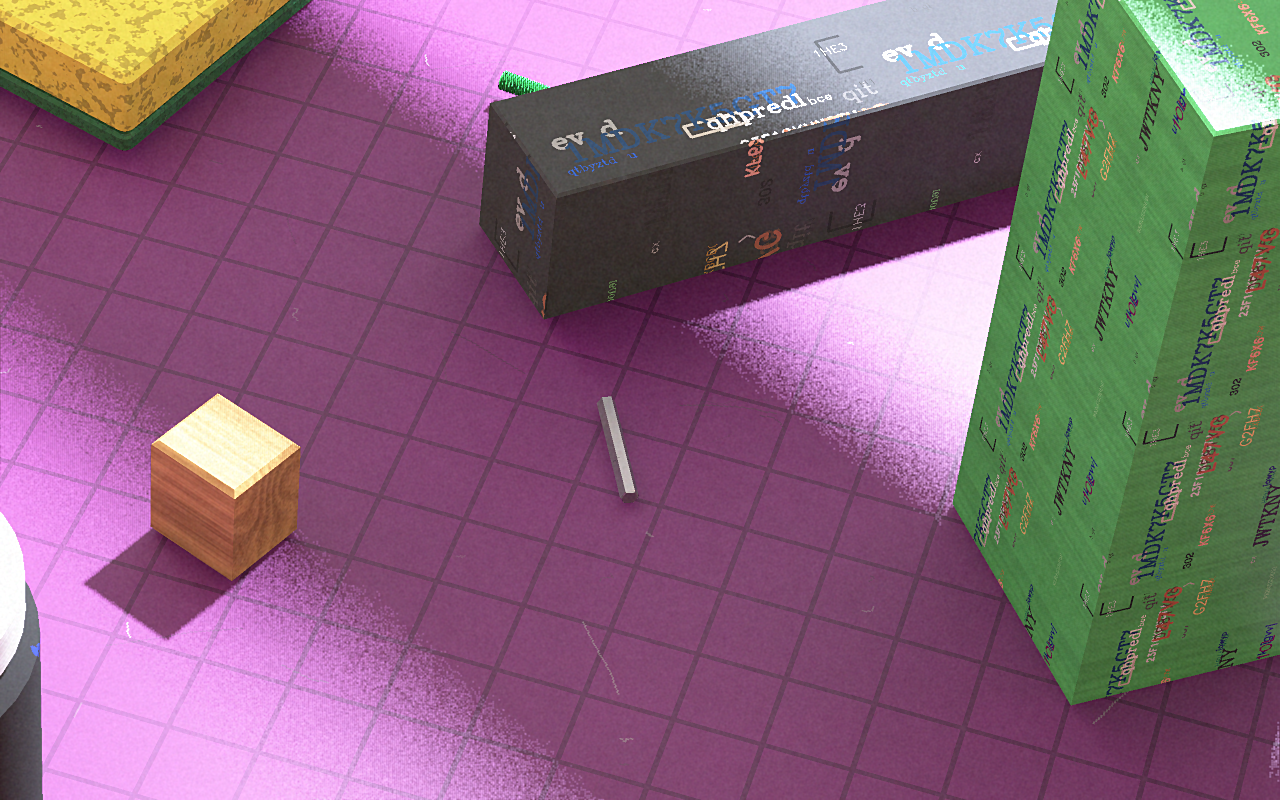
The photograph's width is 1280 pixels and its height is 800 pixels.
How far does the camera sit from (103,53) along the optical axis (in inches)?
44.57

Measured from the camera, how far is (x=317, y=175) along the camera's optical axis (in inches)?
45.10

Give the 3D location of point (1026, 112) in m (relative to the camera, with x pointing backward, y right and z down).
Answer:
(-1.148, 0.107, -0.080)

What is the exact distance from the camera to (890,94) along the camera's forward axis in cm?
112.2

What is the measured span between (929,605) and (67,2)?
0.299 metres

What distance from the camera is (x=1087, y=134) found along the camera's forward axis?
95.7 cm

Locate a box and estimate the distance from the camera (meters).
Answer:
(759, 145), 1.104 meters

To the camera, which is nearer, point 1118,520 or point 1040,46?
point 1118,520

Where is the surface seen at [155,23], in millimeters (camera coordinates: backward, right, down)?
(-1143, -134, -104)

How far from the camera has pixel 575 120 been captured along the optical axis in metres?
1.102

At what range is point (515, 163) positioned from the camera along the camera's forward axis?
110.0cm

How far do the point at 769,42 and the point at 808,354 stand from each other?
0.291 feet

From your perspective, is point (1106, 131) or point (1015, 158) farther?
point (1015, 158)

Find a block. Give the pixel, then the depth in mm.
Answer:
(224, 486), 1014 mm

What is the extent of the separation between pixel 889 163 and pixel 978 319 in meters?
0.050

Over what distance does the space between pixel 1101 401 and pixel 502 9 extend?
0.963ft

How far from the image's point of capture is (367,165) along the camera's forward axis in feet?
3.774

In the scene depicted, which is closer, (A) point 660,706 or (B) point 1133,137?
(B) point 1133,137

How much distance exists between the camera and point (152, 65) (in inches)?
44.62
